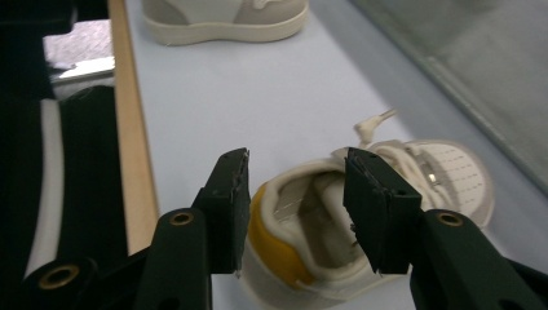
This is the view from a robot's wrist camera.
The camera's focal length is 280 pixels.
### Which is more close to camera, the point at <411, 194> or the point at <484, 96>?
point at <411, 194>

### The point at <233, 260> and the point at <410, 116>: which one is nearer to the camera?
point at <233, 260>

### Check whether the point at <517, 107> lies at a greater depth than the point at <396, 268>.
Yes.

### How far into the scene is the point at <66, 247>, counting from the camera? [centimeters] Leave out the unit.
24.0

